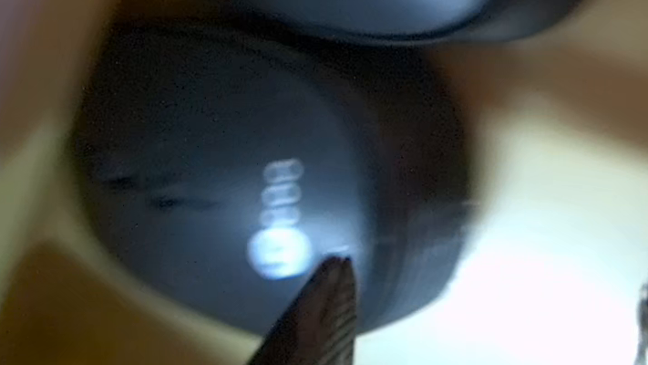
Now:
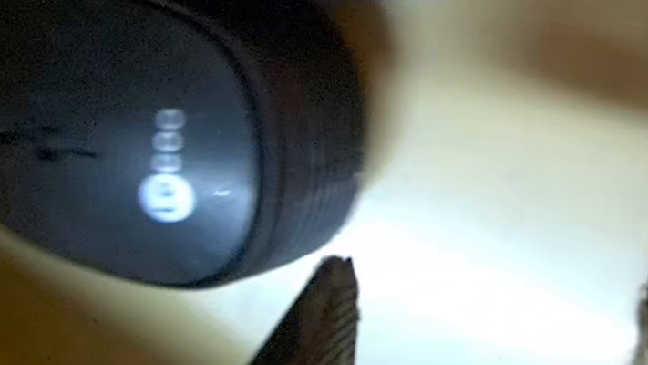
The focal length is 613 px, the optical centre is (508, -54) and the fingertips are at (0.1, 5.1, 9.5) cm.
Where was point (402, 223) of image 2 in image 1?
[504, 286]
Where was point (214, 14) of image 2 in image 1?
[325, 61]
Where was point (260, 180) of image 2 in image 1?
[367, 234]
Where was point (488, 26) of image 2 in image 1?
[603, 84]
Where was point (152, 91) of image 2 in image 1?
[262, 141]
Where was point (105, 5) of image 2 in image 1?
[215, 52]
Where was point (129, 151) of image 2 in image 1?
[239, 204]
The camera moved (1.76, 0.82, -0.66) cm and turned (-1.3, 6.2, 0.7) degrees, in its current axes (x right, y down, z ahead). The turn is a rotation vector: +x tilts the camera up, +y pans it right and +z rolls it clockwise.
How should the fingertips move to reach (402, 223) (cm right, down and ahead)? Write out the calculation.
Match in image 1: (504, 286)
Lens distortion: small
Corrected for the turn = (504, 286) rotated by (1.3, -6.2, -0.7) degrees = (442, 270)
Shift in y = 270 - 223 = 47 px
Pixels from centre = 270 - (-54) = 324 px
Depth = (focal length × move down - pixels from centre × move ahead) / shift = (613 × 0.82 - 324 × (-0.66)) / 47 = (502.66 - (-213.84)) / 47 = 716.5 / 47 = 15.2 cm
Right of the camera ≈ -2.7 cm
Down from the camera ≈ 6.4 cm
From the fingertips = (right, down, depth) - fingertips = (-2.7, 6.4, 15.2) - (0.1, 5.1, 9.5) = (-2.8, 1.3, 5.7) cm
Would the fingertips close on that exact spot? no
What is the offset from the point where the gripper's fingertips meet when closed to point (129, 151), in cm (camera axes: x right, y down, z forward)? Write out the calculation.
Match in image 1: (239, 204)
Lens distortion: small
Corrected for the turn = (239, 204) rotated by (1.3, -6.2, -0.7) degrees = (162, 205)
Shift in y = 205 - 151 = 54 px
Pixels from centre = 205 - (-54) = 259 px
Depth = (focal length × move down - pixels from centre × move ahead) / shift = (613 × 0.82 - 259 × (-0.66)) / 54 = (502.66 - (-170.94)) / 54 = 673.6 / 54 = 12.5 cm
Right of the camera ≈ -7.7 cm
Down from the camera ≈ 3.9 cm
From the fingertips = (right, down, depth) - fingertips = (-7.7, 3.9, 12.5) - (0.1, 5.1, 9.5) = (-7.8, -1.2, 3.0) cm
Would the fingertips close on that exact spot? no
